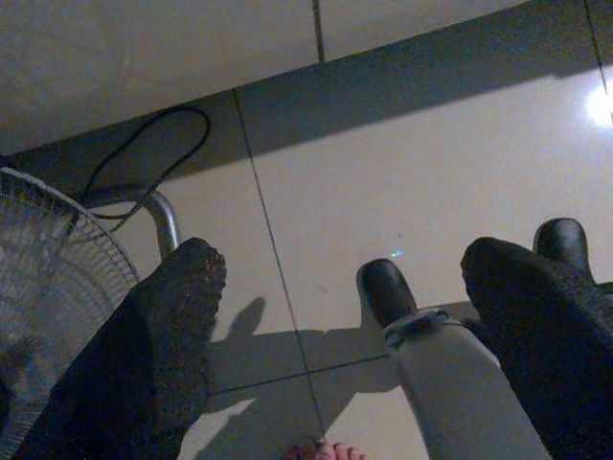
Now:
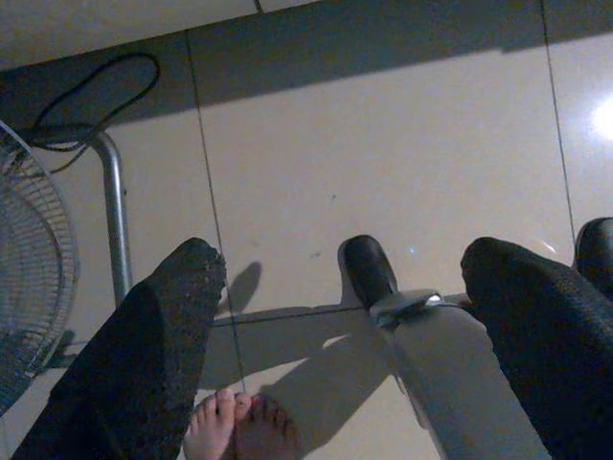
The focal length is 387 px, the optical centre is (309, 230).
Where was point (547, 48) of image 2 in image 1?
[601, 70]
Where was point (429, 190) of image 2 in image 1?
[493, 221]
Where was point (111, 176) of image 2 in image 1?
[168, 234]
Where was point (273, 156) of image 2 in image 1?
[332, 200]
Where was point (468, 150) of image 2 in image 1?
[529, 179]
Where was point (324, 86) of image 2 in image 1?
[378, 126]
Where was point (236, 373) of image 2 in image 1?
[313, 420]
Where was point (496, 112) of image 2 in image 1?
[554, 138]
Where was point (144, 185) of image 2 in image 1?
hidden
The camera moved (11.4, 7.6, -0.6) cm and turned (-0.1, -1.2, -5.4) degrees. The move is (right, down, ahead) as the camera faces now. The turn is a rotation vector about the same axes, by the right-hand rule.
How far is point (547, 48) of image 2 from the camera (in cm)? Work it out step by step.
In image 1: (601, 70)
Lens distortion: small
Corrected for the turn = (601, 70) rotated by (0.1, 1.2, 5.4) degrees = (628, 96)
Shift in x = 628 - 547 = 81 px
Pixels from centre = 628 - 309 = 319 px
Depth = (focal length * move right - pixels from centre * move ahead) / shift = (387 * 11.4 - 319 * (-0.6)) / 81 = (4411.8 - (-191.4)) / 81 = 4603.2 / 81 = 56.8 cm
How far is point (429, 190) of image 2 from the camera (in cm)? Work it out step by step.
In image 1: (493, 221)
Lens distortion: small
Corrected for the turn = (493, 221) rotated by (0.1, 1.2, 5.4) degrees = (503, 238)
Shift in x = 503 - 429 = 74 px
Pixels from centre = 503 - 309 = 194 px
Depth = (focal length * move right - pixels from centre * move ahead) / shift = (387 * 11.4 - 194 * (-0.6)) / 74 = (4411.8 - (-116.4)) / 74 = 4528.2 / 74 = 61.2 cm
